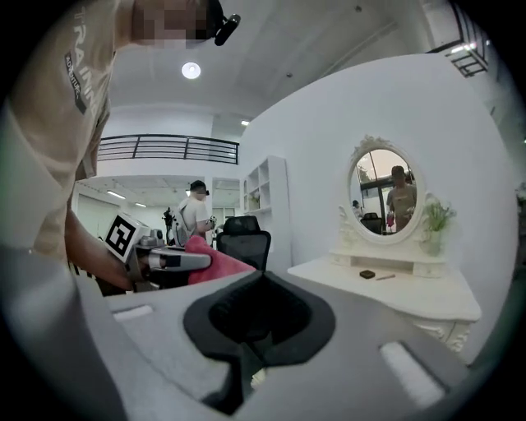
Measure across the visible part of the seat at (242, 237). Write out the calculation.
Real size ≈ 47.8 cm
Edge pixels: (224, 228), (268, 249)
Size in the image = √((268 − 224)² + (249 − 228)²) = 49 px
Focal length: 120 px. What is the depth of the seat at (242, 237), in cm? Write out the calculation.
Distance = focal length × real size / size in the image = 120 × 47.8 / 49 = 117.1 cm
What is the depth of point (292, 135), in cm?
147.5
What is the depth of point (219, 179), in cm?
341.1
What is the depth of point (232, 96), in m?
3.205
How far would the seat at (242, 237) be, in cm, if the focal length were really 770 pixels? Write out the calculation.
Distance = focal length × real size / size in the image = 770 × 47.8 / 49 = 751.1 cm
